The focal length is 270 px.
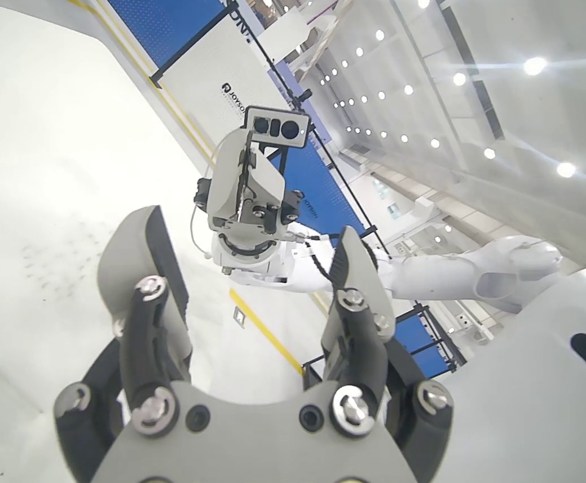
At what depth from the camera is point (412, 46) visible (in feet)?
19.578

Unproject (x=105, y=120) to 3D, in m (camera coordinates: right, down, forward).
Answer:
(-0.318, -0.206, 0.410)

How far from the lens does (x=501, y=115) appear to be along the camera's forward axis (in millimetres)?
5572

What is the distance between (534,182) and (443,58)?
3.217 m

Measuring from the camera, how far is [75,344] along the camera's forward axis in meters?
0.216

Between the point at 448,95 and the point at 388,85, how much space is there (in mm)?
1588

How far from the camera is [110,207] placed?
1.093 feet

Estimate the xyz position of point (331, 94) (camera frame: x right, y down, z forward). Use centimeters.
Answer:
(112.4, -426.5, 780.1)

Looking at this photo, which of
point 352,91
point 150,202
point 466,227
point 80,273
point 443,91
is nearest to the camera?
point 80,273

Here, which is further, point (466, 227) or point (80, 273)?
point (466, 227)

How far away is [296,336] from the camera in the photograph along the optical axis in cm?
281.6

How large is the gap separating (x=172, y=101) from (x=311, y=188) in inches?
72.44

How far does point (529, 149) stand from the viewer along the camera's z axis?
5.480 m

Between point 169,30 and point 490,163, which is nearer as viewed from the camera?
point 169,30

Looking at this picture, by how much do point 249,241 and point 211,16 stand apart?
3155mm

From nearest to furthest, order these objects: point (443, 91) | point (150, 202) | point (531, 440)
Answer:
point (531, 440)
point (150, 202)
point (443, 91)

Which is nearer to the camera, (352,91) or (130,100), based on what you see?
(130,100)

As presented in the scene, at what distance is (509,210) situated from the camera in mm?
6441

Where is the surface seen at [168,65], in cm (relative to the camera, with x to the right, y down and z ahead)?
(-127.4, -182.5, 255.2)

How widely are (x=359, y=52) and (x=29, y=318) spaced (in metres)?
8.876

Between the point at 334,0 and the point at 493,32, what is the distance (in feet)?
11.804

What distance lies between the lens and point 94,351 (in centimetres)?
23.0

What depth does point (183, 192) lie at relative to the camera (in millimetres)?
554
